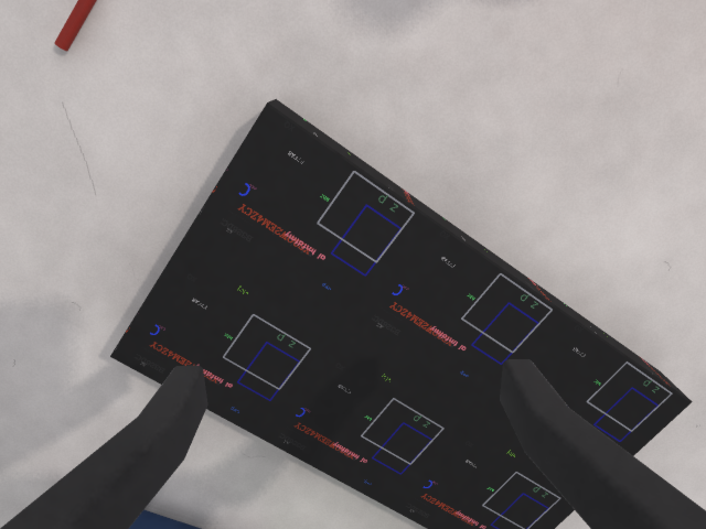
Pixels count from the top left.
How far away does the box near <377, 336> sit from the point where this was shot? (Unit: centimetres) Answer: roughly 20.8cm
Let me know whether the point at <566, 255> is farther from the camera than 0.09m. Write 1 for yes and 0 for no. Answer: 1
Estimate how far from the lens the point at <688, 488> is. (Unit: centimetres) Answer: roughly 27.0cm
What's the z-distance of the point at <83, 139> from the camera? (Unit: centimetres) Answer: roughly 20.4cm
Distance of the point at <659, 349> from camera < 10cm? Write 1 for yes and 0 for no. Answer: 0
